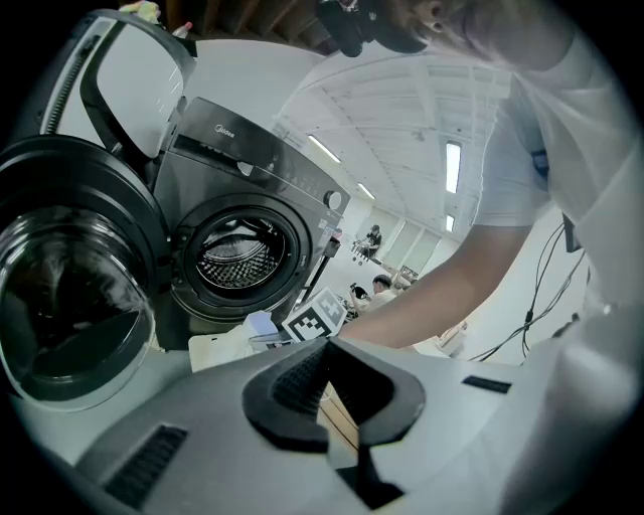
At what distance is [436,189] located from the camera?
110.51 inches

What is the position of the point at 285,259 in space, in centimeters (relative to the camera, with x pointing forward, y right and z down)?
(60.2, -15.6, -1.3)

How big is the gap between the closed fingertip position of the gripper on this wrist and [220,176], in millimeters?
390

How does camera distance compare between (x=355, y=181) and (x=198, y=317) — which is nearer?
(x=198, y=317)

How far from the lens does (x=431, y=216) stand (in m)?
4.24

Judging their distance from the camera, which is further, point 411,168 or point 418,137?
point 411,168

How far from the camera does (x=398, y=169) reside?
302.8cm

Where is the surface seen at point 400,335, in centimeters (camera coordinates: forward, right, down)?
(21.6, 12.4, 11.8)

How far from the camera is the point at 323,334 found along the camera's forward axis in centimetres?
21.6

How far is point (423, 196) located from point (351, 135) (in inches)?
96.15

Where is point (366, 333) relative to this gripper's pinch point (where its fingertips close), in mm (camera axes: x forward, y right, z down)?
(119, 61, 62)

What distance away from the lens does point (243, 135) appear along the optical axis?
10.26 inches

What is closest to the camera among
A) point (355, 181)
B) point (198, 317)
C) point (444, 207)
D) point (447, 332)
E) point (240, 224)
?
point (198, 317)

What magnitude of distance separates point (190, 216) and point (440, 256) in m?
5.79

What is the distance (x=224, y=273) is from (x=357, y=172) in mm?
4980

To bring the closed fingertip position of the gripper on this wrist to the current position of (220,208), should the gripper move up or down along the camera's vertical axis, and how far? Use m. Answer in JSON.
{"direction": "up", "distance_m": 0.186}

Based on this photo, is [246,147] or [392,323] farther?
[246,147]

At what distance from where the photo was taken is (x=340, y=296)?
2.40 metres

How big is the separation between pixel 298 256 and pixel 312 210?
18.8cm

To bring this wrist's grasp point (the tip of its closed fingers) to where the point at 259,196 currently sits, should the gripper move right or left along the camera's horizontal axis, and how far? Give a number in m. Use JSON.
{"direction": "left", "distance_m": 0.179}

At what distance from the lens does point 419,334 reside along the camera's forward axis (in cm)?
21.2

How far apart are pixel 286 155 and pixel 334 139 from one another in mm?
3886

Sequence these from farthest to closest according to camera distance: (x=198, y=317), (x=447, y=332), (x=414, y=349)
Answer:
(x=447, y=332), (x=414, y=349), (x=198, y=317)

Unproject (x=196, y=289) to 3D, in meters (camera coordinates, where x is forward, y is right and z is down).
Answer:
(0.387, -0.394, 0.084)

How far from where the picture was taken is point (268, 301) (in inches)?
23.74

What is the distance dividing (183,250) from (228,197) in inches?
7.19

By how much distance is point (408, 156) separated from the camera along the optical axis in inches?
93.25
